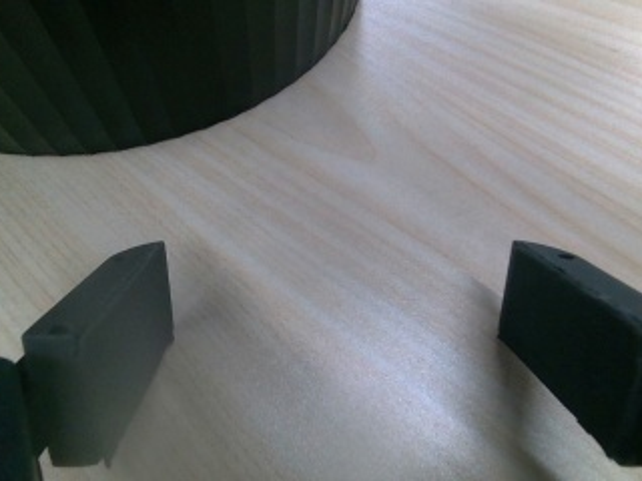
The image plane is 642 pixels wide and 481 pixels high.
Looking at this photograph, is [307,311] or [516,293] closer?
[516,293]

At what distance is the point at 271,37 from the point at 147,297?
0.08 m

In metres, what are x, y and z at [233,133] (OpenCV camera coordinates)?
(-0.027, -0.033, 0.132)

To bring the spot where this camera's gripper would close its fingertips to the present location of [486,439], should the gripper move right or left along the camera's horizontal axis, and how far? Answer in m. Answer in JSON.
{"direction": "right", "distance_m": 0.032}

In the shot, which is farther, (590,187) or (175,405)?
(590,187)

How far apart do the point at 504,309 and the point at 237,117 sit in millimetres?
94

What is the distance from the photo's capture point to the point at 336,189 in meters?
0.12

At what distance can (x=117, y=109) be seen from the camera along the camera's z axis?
4.44 inches

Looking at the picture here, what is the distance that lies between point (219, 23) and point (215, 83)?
1.8cm

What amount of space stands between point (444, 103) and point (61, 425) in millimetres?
132

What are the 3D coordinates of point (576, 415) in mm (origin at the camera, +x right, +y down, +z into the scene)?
(42, 29, 73)

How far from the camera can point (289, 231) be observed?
0.12 m

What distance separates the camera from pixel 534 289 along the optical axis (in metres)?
0.08

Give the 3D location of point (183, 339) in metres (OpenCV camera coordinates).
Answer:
(-0.033, 0.024, 0.102)

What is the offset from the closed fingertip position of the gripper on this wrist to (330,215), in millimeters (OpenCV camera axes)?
(-1, -13, 7)

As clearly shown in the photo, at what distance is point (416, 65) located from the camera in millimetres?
150

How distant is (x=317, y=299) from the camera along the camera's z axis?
10.8 cm

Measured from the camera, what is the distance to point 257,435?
3.64 inches

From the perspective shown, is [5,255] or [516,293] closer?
[516,293]

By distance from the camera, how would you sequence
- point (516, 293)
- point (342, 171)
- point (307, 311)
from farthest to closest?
point (342, 171) > point (307, 311) > point (516, 293)

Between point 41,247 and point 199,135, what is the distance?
0.05m

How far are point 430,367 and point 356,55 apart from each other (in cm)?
10.7

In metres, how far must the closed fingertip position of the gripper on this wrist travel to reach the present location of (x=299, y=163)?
0.03

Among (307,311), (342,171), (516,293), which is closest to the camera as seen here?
(516,293)

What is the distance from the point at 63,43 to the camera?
9.3cm

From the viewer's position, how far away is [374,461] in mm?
91

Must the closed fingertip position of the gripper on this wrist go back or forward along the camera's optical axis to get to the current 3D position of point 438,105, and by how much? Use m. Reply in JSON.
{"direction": "forward", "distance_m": 0.028}
